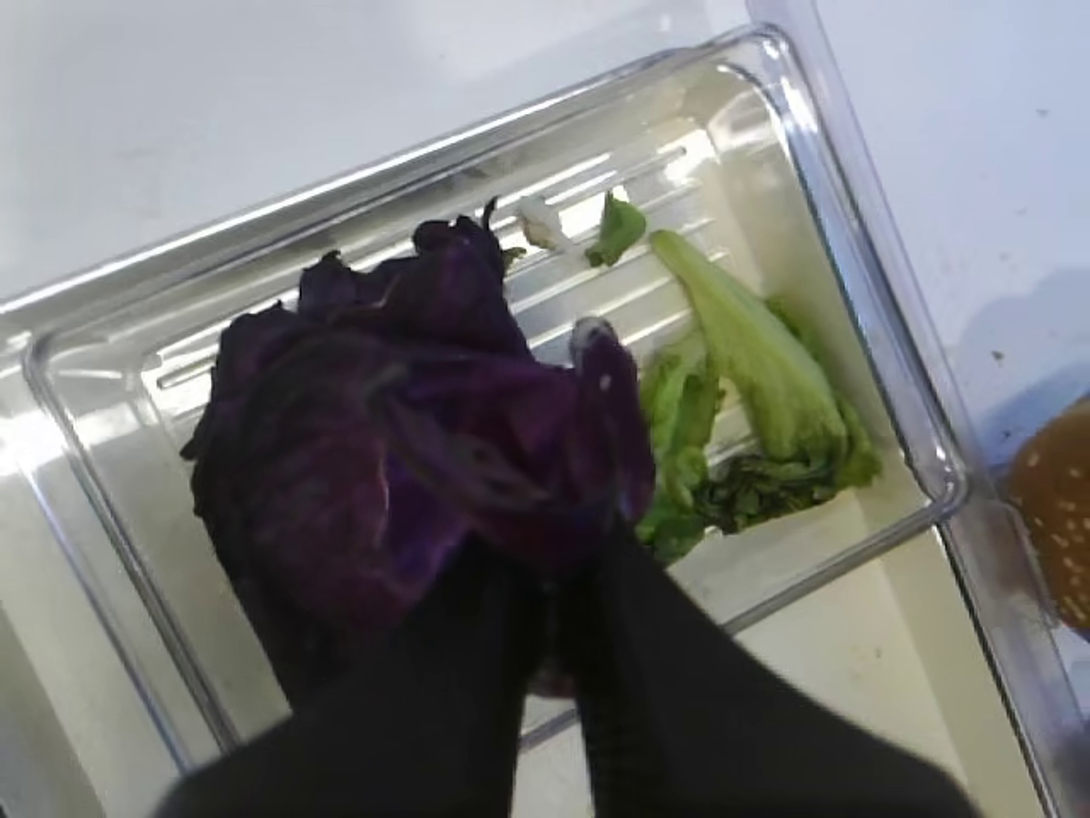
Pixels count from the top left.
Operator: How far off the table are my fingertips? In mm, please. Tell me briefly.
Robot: The fingertips are 120 millimetres off the table.
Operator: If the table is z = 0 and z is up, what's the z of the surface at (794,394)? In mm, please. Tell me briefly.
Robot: The surface at (794,394) is 15 millimetres above the table.
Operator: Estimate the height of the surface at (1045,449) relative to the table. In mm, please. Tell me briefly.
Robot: The surface at (1045,449) is 36 millimetres above the table.
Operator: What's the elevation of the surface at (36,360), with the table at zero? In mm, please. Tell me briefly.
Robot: Relative to the table, the height of the surface at (36,360) is 40 millimetres.
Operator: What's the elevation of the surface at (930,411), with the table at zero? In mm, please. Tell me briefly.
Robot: The surface at (930,411) is 26 millimetres above the table.
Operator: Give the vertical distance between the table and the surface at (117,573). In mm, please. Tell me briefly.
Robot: The surface at (117,573) is 42 millimetres above the table.
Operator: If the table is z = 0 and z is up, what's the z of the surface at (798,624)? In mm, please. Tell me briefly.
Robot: Measured up from the table, the surface at (798,624) is at 0 millimetres.
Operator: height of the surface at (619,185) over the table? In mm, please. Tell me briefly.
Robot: Measured up from the table, the surface at (619,185) is at 0 millimetres.
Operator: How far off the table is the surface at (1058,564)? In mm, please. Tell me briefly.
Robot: Measured up from the table, the surface at (1058,564) is at 39 millimetres.
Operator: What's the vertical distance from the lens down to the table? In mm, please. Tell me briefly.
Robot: The lens's height over the table is 238 millimetres.
